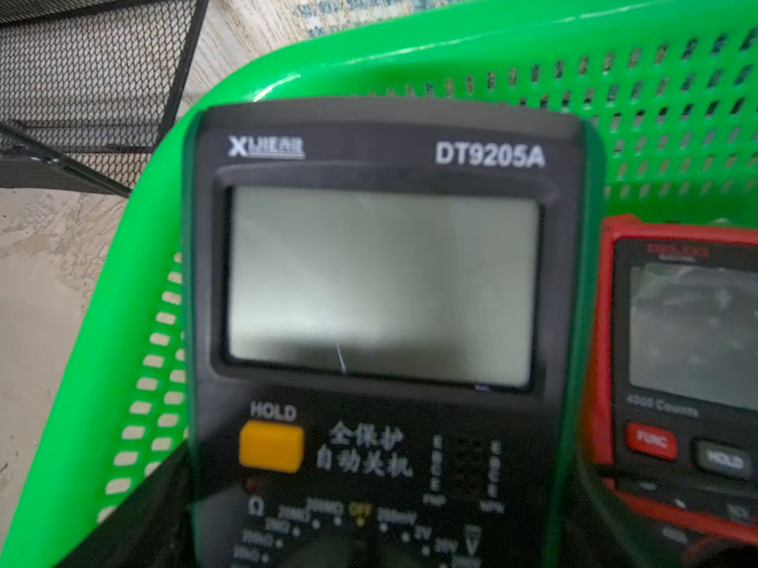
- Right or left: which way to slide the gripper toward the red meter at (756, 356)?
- Right.
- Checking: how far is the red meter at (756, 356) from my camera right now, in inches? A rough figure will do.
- 4 inches.
